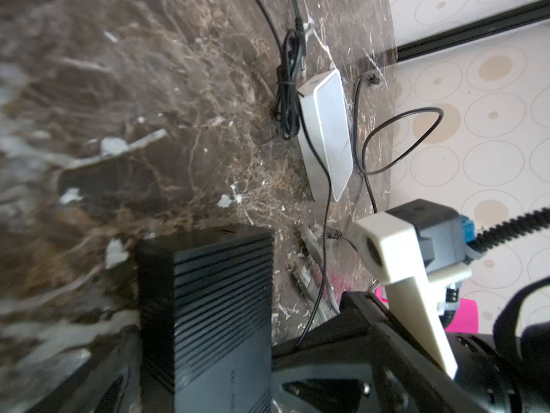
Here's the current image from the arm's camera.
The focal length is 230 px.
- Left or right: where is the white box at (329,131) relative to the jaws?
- Right.
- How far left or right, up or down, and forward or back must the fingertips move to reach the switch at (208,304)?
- Left 1.7 centimeters, up 1.2 centimeters, forward 0.7 centimeters.
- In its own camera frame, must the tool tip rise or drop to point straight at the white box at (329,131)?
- Up.
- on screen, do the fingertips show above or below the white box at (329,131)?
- Below.
